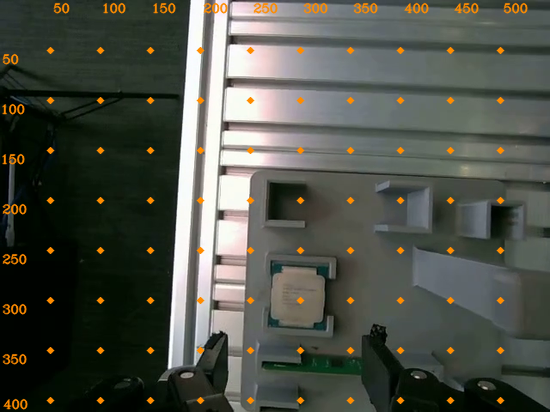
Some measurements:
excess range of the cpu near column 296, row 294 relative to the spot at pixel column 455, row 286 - 5.7 cm
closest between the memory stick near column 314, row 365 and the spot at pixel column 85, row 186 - the memory stick near column 314, row 365
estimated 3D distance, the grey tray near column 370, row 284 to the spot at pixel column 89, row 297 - 114.9 cm
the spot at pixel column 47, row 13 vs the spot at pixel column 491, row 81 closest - the spot at pixel column 491, row 81
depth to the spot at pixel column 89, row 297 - 115.9 cm
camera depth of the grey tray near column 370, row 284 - 28.9 cm
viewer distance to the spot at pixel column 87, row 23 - 119.6 cm
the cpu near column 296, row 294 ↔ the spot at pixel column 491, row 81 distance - 25.0 cm
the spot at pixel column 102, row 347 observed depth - 115.1 cm
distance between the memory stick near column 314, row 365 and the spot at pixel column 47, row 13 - 151.3 cm
